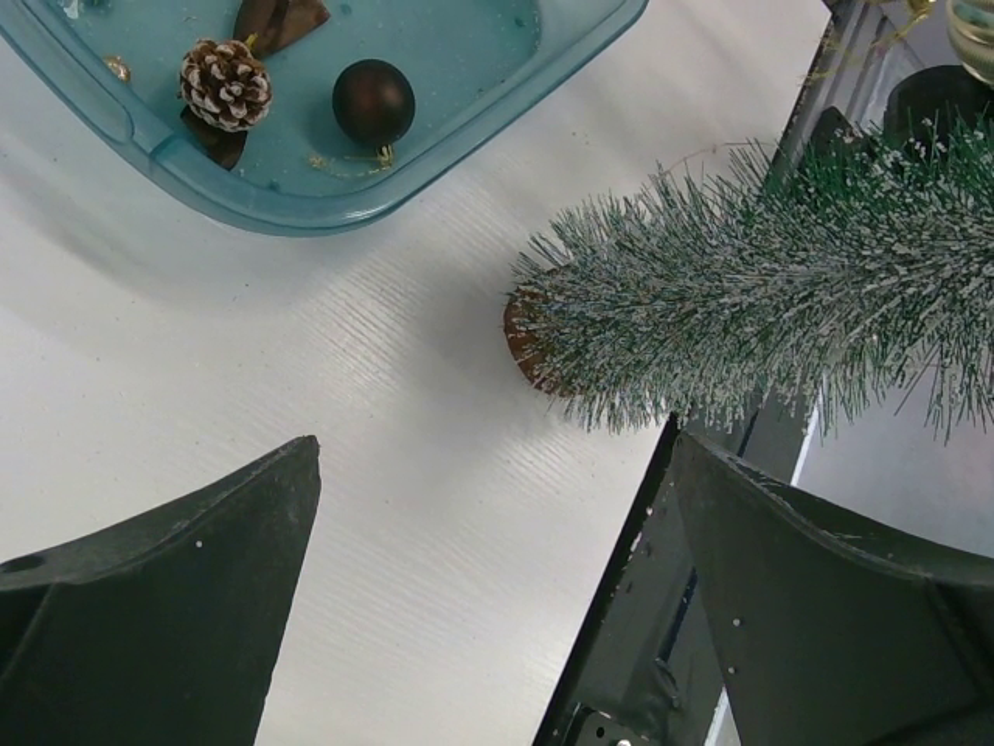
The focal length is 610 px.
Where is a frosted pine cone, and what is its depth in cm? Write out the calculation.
Position in the image: (225, 81)
Edges: (179, 87), (271, 87)
Apparent span = 271 - 179 = 92 px
Actual span ≈ 4.5 cm
Depth = focal length × actual span / apparent span = 610 × 4.5 / 92 = 29.8 cm
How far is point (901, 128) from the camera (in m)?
0.483
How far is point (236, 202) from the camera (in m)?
0.253
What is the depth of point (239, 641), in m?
0.104
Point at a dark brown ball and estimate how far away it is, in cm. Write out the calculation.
Position in the image: (375, 101)
Edges: (344, 132), (402, 74)
Apparent span = √((402 - 344)² + (132 - 74)²) = 82 px
Actual span ≈ 4.7 cm
Depth = focal length × actual span / apparent span = 610 × 4.7 / 82 = 35.0 cm
